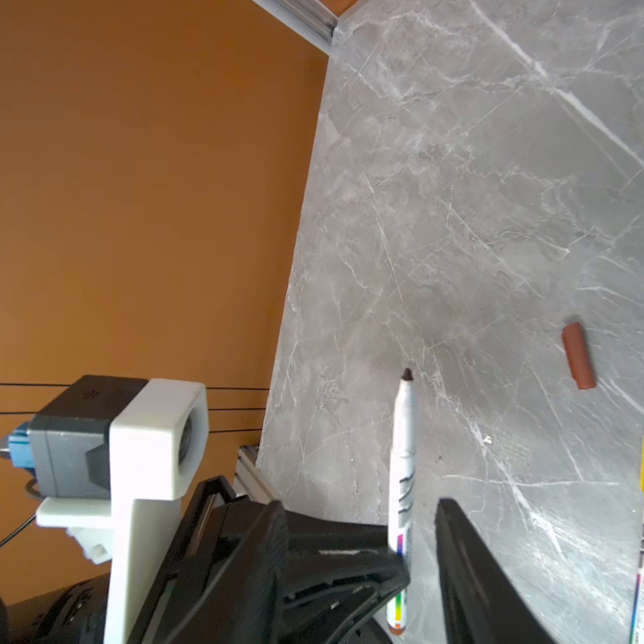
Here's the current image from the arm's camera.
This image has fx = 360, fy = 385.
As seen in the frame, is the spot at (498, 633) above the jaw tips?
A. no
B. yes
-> A
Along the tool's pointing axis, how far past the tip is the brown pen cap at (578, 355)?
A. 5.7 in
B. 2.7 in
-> A
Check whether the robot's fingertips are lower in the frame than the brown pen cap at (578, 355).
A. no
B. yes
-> B
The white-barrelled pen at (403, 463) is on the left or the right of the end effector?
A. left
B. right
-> B
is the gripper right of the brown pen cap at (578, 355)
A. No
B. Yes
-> A
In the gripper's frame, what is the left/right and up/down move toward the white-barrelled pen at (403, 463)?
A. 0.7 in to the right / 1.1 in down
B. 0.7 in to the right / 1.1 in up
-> A
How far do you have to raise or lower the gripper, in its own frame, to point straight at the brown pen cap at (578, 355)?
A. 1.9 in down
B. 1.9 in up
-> A
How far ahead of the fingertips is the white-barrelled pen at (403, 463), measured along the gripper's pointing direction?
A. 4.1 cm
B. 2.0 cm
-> A
